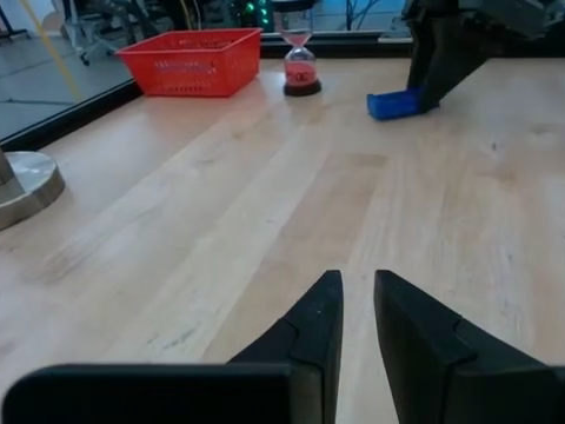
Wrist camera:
[request] What would it take, sideways and vertically, for the arm to point at the red basket at (200, 64)? Tell me briefly.
[reply] Approximately 148 millimetres to the left and 71 millimetres up.
[request] Would moving the gripper 740 millimetres in its pointing direction leave it still before the red basket at (200, 64)? Write 1 for yes and 0 for no.
[reply] 0
